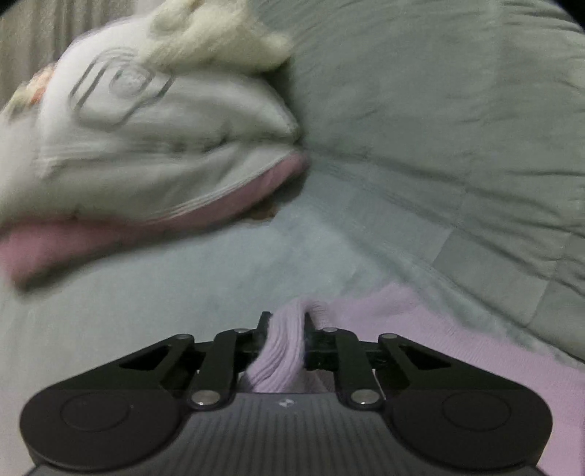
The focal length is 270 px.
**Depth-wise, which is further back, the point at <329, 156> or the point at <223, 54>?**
The point at <329, 156> is the more distant one.

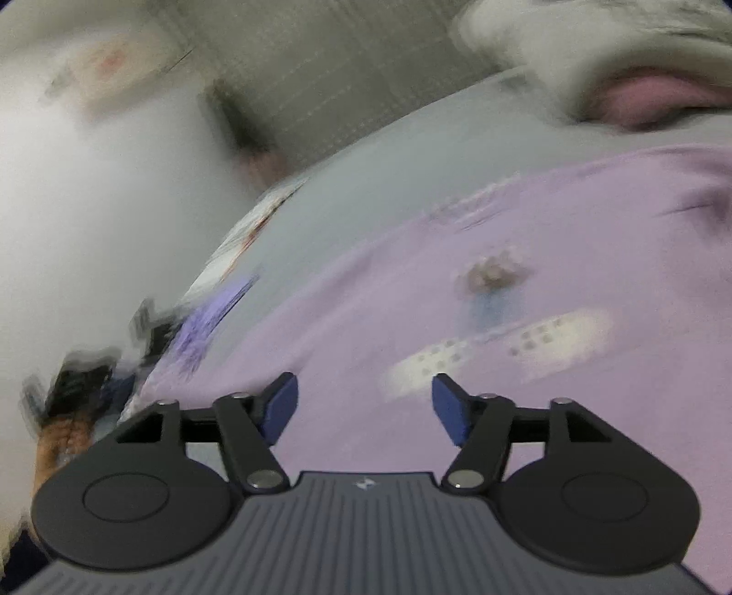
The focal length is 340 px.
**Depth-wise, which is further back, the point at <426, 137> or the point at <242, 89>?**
The point at <242, 89> is the more distant one.

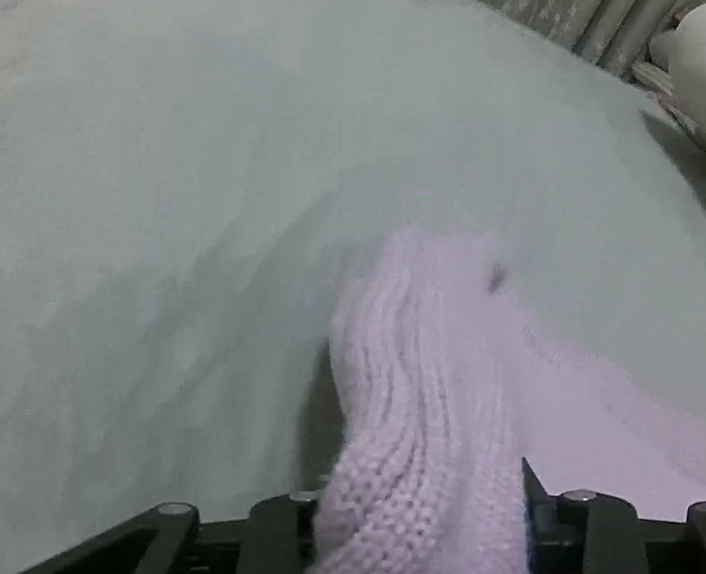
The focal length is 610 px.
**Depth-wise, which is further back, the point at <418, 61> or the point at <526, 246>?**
The point at <418, 61> is the more distant one.

